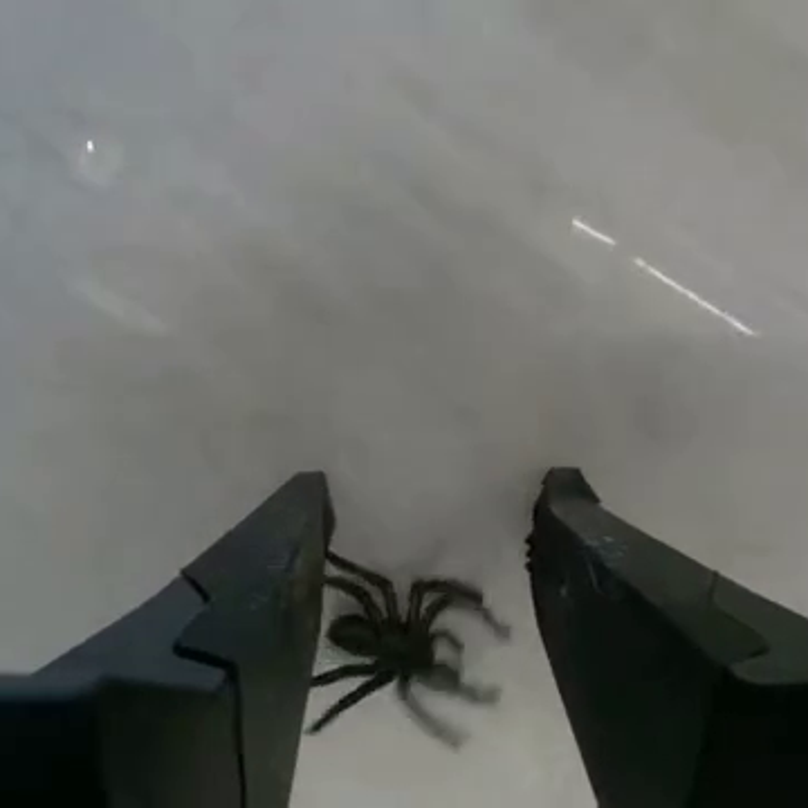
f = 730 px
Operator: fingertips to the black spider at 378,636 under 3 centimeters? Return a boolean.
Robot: True
